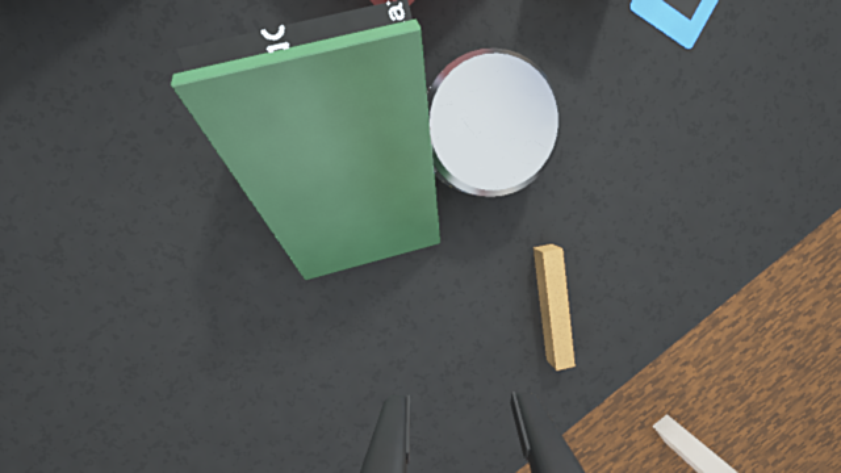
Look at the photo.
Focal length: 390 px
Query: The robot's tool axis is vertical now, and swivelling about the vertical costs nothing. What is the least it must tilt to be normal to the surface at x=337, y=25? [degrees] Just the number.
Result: 0
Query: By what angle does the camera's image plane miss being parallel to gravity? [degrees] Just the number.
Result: 78
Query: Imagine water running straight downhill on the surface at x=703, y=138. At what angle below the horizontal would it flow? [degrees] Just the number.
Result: 0
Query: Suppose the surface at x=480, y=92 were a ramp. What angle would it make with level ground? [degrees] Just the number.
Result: 0
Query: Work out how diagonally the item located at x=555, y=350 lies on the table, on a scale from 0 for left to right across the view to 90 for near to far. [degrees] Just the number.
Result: 80
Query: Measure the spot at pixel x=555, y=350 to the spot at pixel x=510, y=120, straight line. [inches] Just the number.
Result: 6.4
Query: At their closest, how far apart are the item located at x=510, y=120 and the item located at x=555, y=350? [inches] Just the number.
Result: 1.9
